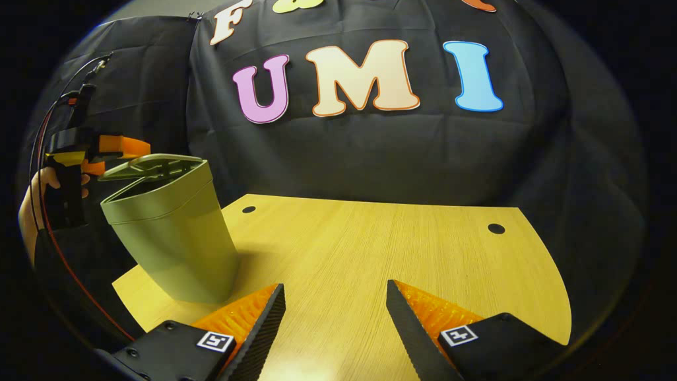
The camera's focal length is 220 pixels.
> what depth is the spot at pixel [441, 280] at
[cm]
around 37.4 centimeters
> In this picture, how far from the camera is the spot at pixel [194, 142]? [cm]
around 94.4 centimeters
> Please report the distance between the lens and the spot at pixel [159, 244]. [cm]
around 25.6 centimeters
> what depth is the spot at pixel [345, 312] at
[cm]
around 32.4 centimeters
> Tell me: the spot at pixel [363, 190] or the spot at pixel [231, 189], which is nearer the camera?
the spot at pixel [363, 190]
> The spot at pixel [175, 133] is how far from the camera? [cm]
around 84.5 centimeters
